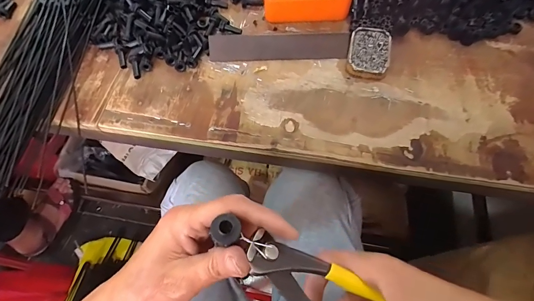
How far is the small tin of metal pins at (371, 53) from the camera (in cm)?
47.6
